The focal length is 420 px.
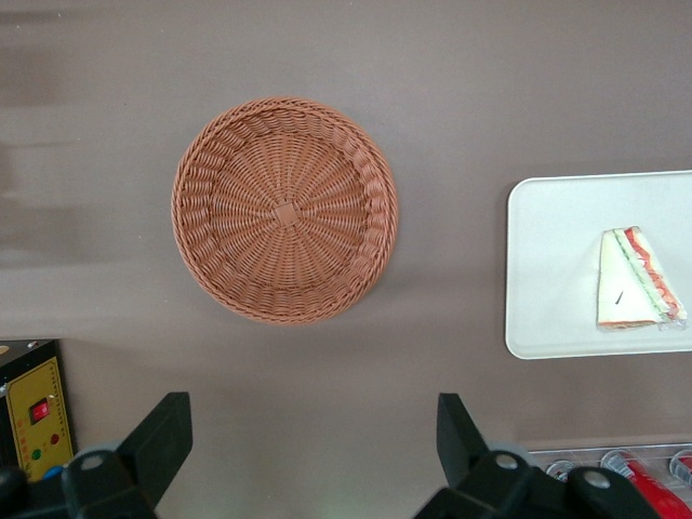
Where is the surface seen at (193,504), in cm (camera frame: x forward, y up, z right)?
(67.4, -38.7, -25.2)

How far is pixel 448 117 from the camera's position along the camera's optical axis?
56.9 cm

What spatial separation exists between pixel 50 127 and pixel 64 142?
0.086 ft

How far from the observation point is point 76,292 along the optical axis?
612 millimetres

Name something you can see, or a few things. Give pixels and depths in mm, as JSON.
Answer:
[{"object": "basket", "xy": [284, 210], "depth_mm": 585}]

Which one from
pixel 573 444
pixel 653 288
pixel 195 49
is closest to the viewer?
pixel 195 49

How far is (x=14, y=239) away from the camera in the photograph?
1.963 feet

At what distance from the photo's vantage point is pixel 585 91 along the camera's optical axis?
56.3cm

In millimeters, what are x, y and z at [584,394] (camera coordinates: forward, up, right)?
(639, -198, 361)

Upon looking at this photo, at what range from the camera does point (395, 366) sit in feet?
2.072

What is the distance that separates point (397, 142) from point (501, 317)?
295 mm

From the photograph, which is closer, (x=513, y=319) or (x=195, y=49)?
(x=195, y=49)

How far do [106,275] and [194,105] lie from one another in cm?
27.5

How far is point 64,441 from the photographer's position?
0.621 metres

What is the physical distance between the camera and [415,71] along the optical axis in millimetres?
558

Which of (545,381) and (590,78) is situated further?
(545,381)

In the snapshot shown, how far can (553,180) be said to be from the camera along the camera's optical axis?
0.582 metres

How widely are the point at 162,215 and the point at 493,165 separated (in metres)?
0.469
